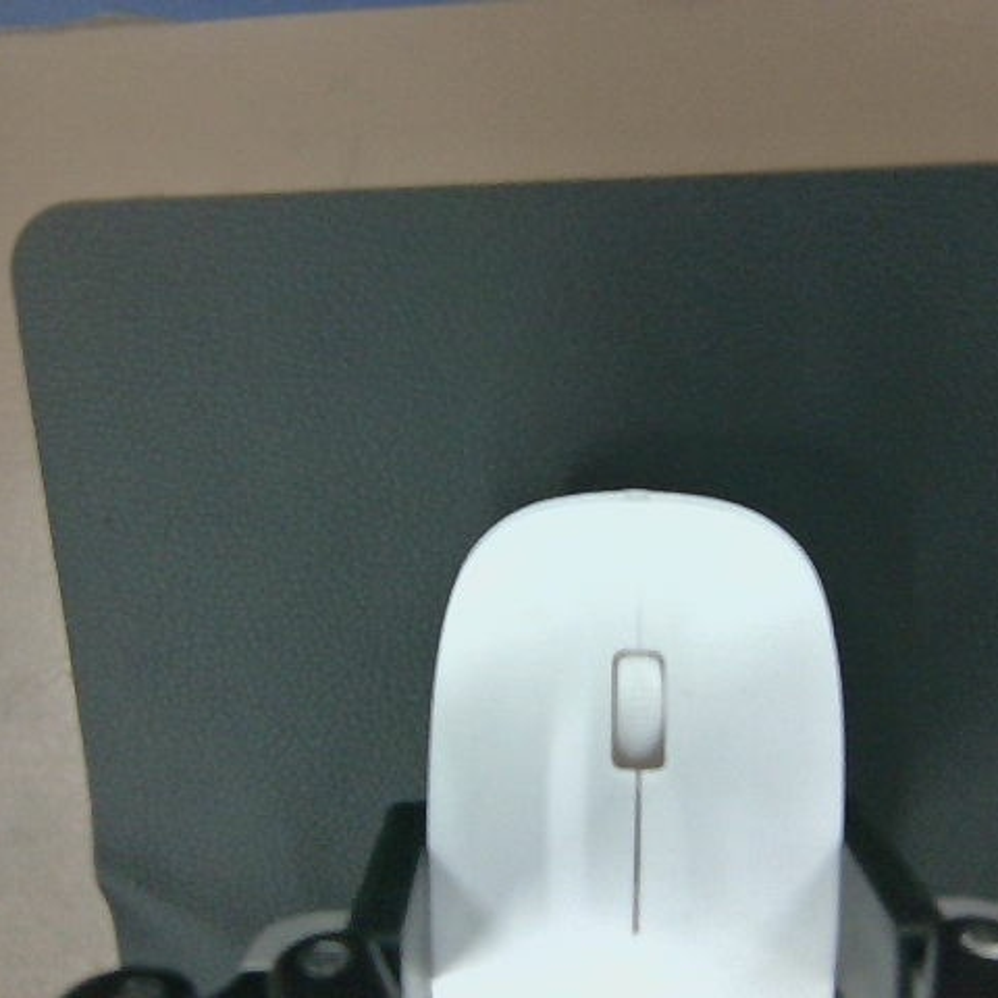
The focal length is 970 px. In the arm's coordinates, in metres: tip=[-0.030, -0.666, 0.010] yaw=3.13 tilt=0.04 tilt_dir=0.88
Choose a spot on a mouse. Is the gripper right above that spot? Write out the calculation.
Mouse: at (637, 747)
Spot straight below the gripper: (622, 847)
Error right in the image ≈ 0.002 m
Error up in the image ≈ 0.025 m
Image right, in the arm's axes = (cos(yaw), sin(yaw)) = (cos(3.13), sin(3.13)) = (-1.000, 0.012)
Image up, in the arm's axes = (-sin(yaw), cos(yaw)) = (-0.012, -1.000)
Move = error right × image right + error up × image up = 0.002 × (-1.000, 0.012) + 0.025 × (-0.012, -1.000) = (-0.002, -0.025) m
New position = tip + move = (-0.030, -0.666) + (-0.002, -0.025) = (-0.032, -0.691) m
Length of the move = √((-0.002)² + (-0.025)²) = 0.025 m
Lined up (within 0.02 m)? 0.025 ≥ 0.02, so no
